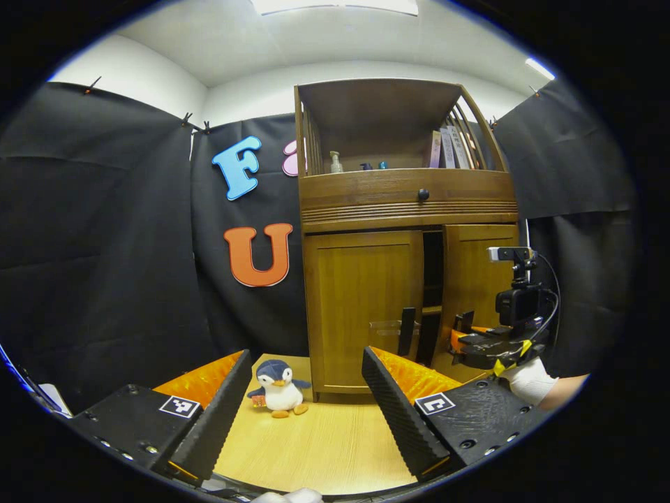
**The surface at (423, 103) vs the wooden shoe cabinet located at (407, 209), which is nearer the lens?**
wooden shoe cabinet located at (407, 209)

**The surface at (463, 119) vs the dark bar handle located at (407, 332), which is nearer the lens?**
dark bar handle located at (407, 332)

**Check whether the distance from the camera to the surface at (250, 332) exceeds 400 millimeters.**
Yes

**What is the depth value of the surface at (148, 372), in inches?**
18.8

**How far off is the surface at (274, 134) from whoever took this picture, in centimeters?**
88.0

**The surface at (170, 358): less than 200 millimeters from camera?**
No

